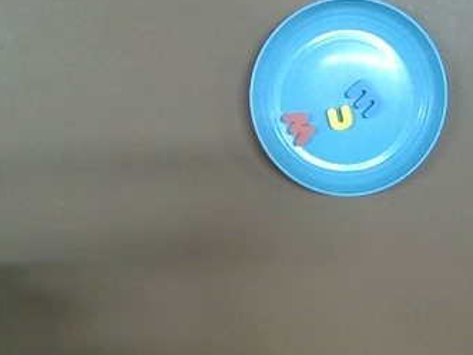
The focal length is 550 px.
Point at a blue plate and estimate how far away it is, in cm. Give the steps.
Pixel: (348, 97)
Edge pixels: (250, 96), (446, 96)
Size in the image = 446 - 250 = 196 px
True size ≈ 19.7 cm
Depth = focal length · true size / size in the image = 550 · 19.7 / 196 = 55.3 cm
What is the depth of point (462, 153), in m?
0.59
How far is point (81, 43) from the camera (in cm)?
55.6
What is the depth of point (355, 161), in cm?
58.1
